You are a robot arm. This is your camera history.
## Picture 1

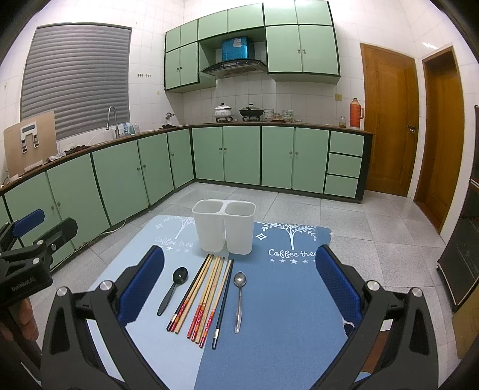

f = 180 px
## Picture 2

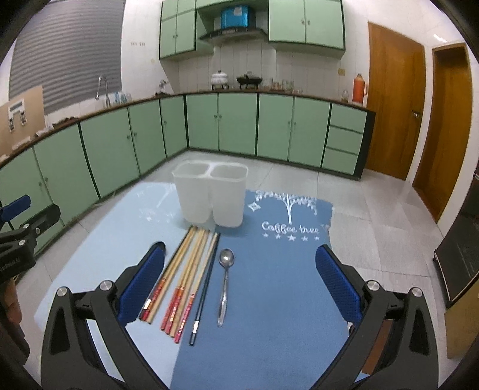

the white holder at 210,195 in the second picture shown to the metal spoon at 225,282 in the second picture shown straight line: 175 mm
